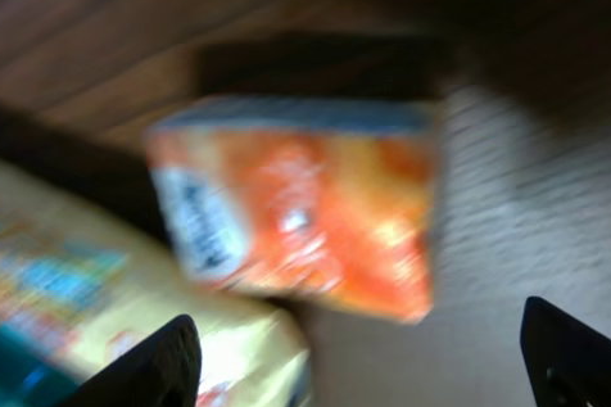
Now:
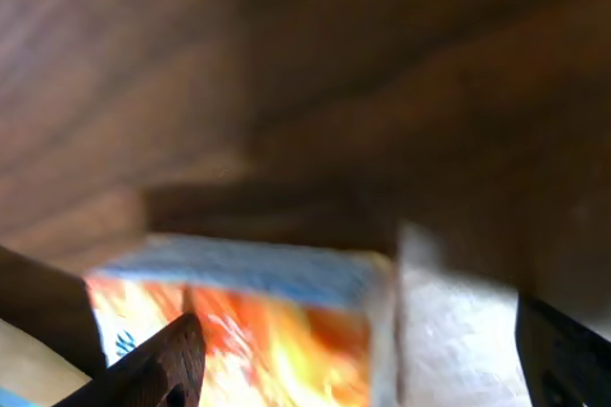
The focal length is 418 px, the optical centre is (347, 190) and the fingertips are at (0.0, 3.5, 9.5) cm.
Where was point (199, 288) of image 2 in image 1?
[268, 131]
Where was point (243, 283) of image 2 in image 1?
[310, 124]
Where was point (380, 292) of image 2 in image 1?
[437, 130]
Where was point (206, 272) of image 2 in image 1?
[271, 118]
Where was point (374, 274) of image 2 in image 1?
[428, 118]
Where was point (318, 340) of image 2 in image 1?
[386, 165]
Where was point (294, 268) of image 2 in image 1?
[354, 114]
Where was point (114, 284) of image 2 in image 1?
[177, 136]
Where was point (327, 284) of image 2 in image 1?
[388, 124]
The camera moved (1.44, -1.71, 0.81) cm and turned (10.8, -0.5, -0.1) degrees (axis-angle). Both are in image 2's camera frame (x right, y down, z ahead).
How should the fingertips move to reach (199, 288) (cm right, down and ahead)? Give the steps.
In image 1: (268, 131)
Lens distortion: small
With the camera's turn undone = (268, 131) rotated by (-10.8, 0.5, 0.1) degrees = (272, 210)
Shift in y = 210 - 288 = -78 px
Pixels from centre = 210 - 190 = 20 px
Depth = (focal length × move down - pixels from centre × move ahead) / shift = (418 × (-1.71) - 20 × 0.81) / (-78) = (-714.78 - 16.2) / (-78) = -730.98 / (-78) = 9.4 cm
Right of the camera = (x - centre x) × depth / focal length = (199 - 347) × 9.4 / 418 = -3.3 cm
Down from the camera = (y - centre y) × depth / focal length = (288 - 190) × 9.4 / 418 = 2.2 cm
Offset = (right, down, depth) - fingertips = (-3.3, 2.2, 9.4) - (0.0, 3.5, 9.5) = (-3.3, -1.3, -0.1) cm
Between the fingers? maybe
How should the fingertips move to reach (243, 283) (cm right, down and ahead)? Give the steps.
In image 1: (310, 124)
Lens distortion: small
With the camera's turn undone = (310, 124) rotated by (-10.8, 0.5, 0.1) degrees = (314, 203)
Shift in y = 203 - 283 = -80 px
Pixels from centre = 203 - 190 = 13 px
Depth = (focal length × move down - pixels from centre × move ahead) / shift = (418 × (-1.71) - 13 × 0.81) / (-80) = (-714.78 - 10.53) / (-80) = -725.31 / (-80) = 9.1 cm
Right of the camera = (x - centre x) × depth / focal length = (243 - 347) × 9.1 / 418 = -2.3 cm
Down from the camera = (y - centre y) × depth / focal length = (283 - 190) × 9.1 / 418 = 2.0 cm
Offset = (right, down, depth) - fingertips = (-2.3, 2.0, 9.1) - (0.0, 3.5, 9.5) = (-2.3, -1.5, -0.4) cm
Between the fingers? maybe
